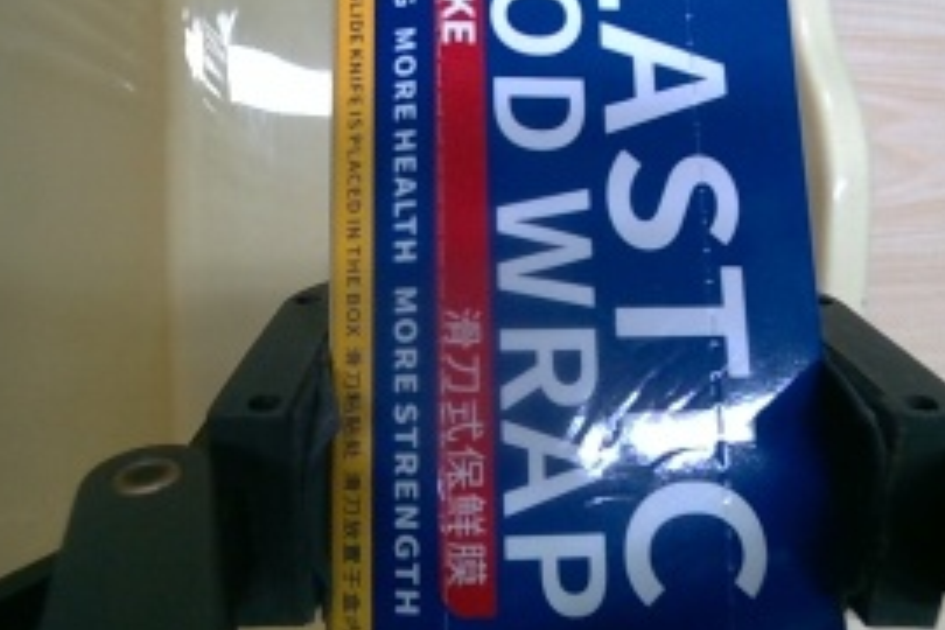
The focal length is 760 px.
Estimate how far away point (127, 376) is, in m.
0.21
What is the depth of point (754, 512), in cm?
8.1
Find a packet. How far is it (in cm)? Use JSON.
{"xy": [579, 505], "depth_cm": 8.1}
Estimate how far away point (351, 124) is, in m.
0.09
